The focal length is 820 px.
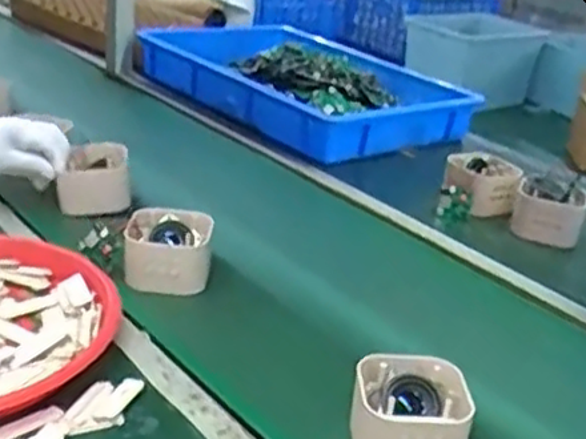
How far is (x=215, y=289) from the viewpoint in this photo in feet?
2.895

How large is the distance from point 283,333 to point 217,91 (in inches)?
25.30

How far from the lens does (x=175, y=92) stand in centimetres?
151.5

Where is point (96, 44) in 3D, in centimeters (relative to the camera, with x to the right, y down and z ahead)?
(-42.6, -38.0, 179.4)

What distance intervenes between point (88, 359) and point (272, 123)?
0.713 m

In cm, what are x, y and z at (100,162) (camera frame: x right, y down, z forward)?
(-24.2, -7.1, 104.1)

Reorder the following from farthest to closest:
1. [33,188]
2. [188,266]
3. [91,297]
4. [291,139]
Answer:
[291,139] → [33,188] → [188,266] → [91,297]

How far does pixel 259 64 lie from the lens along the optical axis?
4.972 ft

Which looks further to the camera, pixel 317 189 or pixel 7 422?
pixel 317 189

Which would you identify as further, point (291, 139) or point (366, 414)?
point (291, 139)

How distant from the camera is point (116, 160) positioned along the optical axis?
105.2 cm

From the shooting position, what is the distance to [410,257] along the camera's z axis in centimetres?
102.9

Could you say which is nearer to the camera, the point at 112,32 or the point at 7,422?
the point at 7,422

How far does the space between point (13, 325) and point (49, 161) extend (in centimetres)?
30.1

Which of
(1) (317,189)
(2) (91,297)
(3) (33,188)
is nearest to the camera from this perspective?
(2) (91,297)

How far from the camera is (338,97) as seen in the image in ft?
4.552

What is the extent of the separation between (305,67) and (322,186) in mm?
317

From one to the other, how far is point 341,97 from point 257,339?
0.615 meters

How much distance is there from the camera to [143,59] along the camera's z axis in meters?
1.536

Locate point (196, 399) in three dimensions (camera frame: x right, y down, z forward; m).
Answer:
(-0.083, 0.154, 0.706)

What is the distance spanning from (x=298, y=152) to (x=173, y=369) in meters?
0.613

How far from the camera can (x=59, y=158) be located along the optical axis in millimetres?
1000

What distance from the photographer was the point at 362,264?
1.068 meters
